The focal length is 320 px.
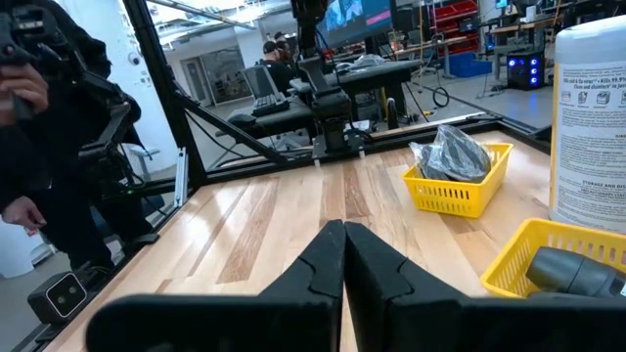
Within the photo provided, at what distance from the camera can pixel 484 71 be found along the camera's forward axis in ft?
17.388

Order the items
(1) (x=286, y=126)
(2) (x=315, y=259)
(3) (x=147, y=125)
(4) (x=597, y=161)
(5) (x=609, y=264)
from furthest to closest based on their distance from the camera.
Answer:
1. (3) (x=147, y=125)
2. (1) (x=286, y=126)
3. (4) (x=597, y=161)
4. (5) (x=609, y=264)
5. (2) (x=315, y=259)

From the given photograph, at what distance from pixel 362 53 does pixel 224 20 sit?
3.742 metres

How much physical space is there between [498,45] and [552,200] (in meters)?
5.698

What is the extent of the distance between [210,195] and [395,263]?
2.361ft

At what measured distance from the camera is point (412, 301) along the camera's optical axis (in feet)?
0.183

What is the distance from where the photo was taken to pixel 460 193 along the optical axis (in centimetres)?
40.9

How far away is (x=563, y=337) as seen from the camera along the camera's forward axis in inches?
1.45

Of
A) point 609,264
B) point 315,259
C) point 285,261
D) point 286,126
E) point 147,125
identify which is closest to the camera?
point 315,259

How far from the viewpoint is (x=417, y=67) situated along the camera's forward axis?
1.190 metres

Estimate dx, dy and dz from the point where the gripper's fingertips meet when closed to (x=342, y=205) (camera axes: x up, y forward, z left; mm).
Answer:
(-29, 436, -41)

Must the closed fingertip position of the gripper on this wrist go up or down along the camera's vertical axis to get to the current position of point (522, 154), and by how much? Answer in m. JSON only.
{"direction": "up", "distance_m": 0.060}

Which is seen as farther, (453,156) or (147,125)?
(147,125)

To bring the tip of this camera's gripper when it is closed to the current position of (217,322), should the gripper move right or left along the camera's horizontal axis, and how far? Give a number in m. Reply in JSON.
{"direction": "left", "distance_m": 0.021}

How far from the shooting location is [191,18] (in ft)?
14.652

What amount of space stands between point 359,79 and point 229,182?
25.78 inches

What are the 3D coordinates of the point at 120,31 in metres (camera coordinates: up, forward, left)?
(1.657, 3.576, 2.173)

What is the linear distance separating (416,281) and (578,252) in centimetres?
30.8

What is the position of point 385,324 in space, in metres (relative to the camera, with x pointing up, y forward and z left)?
(-0.029, 0.062, -0.014)

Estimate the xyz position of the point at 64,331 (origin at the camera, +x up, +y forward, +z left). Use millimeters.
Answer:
(-191, 392, 308)

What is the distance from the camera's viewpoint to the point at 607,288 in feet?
0.776

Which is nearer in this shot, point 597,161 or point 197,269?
point 597,161

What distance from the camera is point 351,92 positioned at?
120.5 centimetres

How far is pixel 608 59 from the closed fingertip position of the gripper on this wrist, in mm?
317

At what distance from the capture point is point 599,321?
0.036 m

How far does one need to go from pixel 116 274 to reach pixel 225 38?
4750 millimetres
